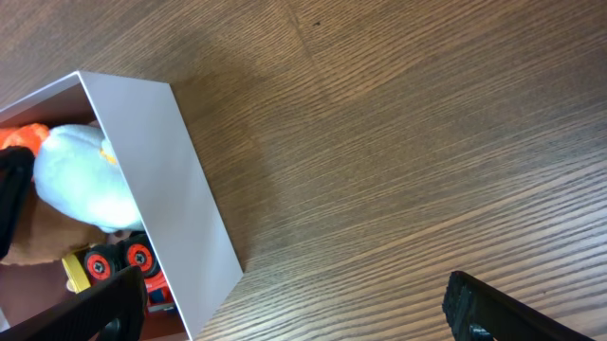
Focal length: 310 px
Prompt: Give the distance from the end effector fingertips to the orange-and-white plush at (79, 180). Answer in metres. Digits only.
Response: 0.216

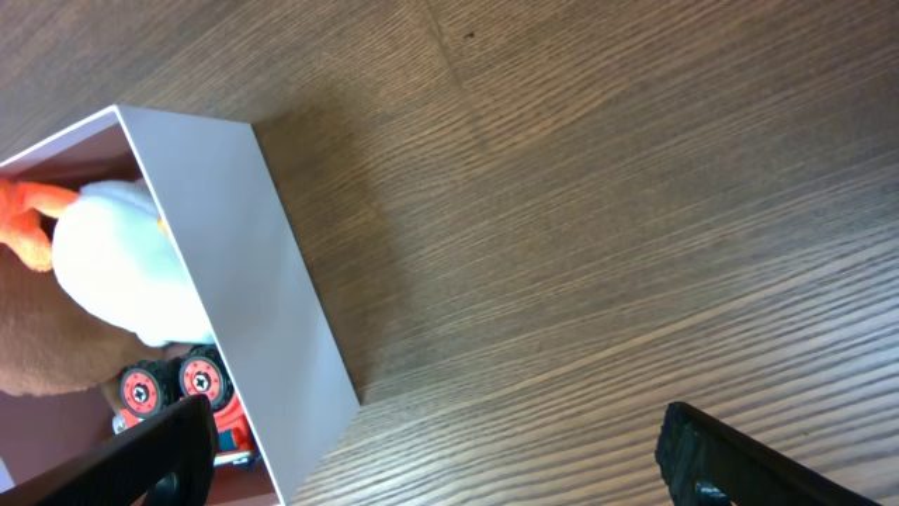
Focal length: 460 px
Prompt: Give the distance from the end effector fingertips to the red toy truck at (191, 374). Answer in metres. Digits only.
Response: 0.194

